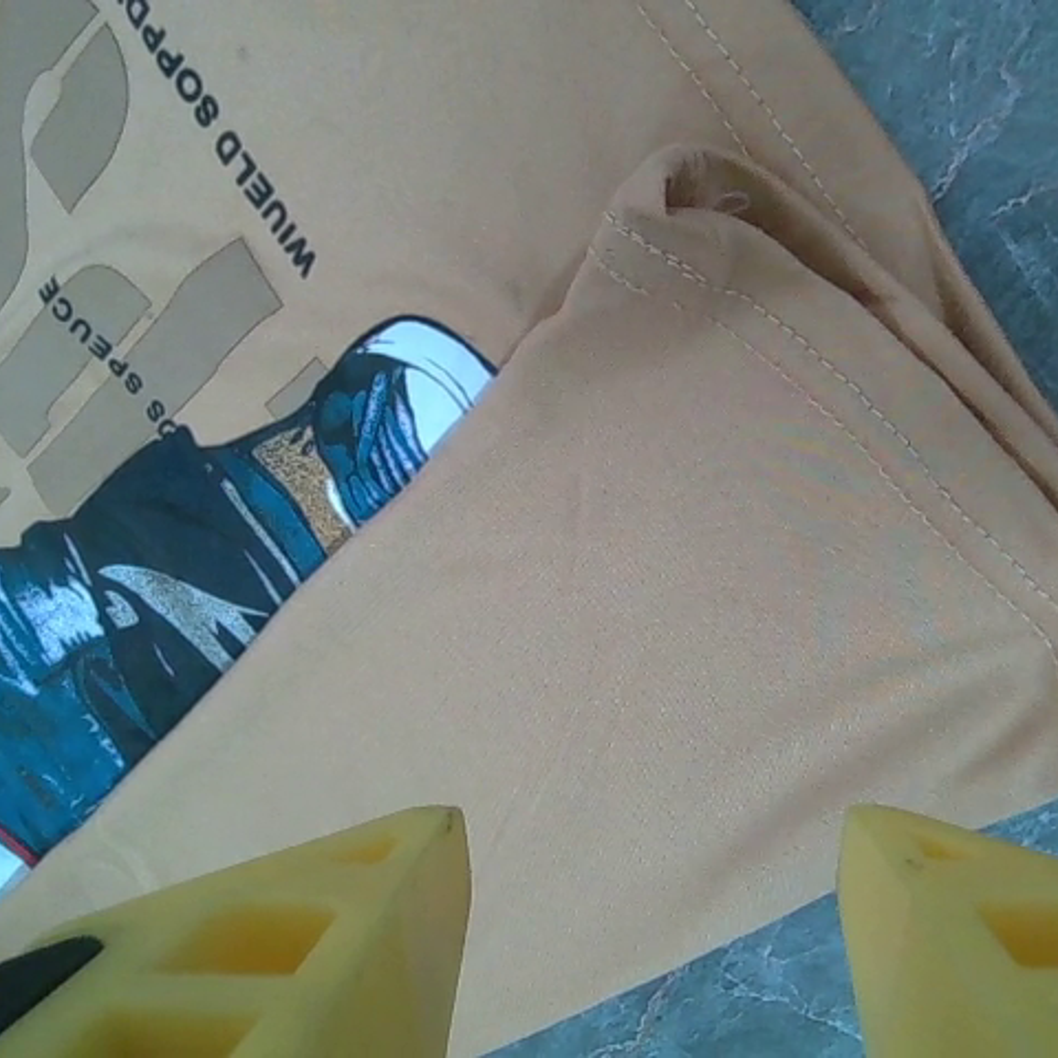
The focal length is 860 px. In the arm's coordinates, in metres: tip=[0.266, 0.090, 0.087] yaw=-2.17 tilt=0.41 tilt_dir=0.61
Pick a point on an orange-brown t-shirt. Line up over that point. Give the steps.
Orange-brown t-shirt: pixel (708, 552)
Going straight down, the gripper lands at: (804, 601)
Gap right in the picture ≈ -0.018 m
Gap up in the picture ≈ 0.007 m
Picture right, in the arm's axes = (cos(yaw), sin(yaw)) = (cos(-2.17), sin(-2.17)) = (-0.564, -0.826)
Picture up, in the arm's axes = (-sin(yaw), cos(yaw)) = (0.826, -0.564)
Move = gap right * picture right + gap up * picture up = -0.018 * (-0.564, -0.826) + 0.007 * (0.826, -0.564) = (0.016, 0.011) m
Goal = tip + move = (0.266, 0.090) + (0.016, 0.011) = (0.282, 0.101) m
Distance to move = sqrt(0.016^2 + 0.011^2) = 0.019 m
Lined up already (within 0.02 m)? 0.019 < 0.02, so yes
